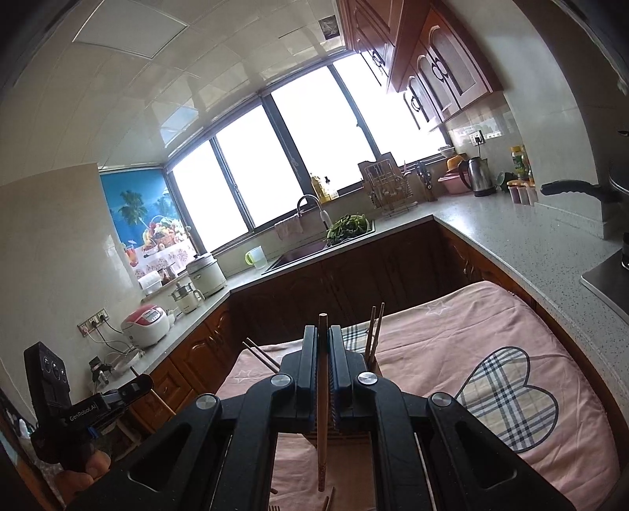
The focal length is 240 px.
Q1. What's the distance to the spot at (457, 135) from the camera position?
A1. 144 centimetres

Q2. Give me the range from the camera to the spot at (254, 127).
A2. 190 centimetres

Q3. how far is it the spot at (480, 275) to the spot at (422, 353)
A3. 50 centimetres

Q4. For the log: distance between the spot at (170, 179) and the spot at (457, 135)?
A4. 278 centimetres

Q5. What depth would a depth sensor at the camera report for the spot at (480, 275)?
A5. 74 centimetres

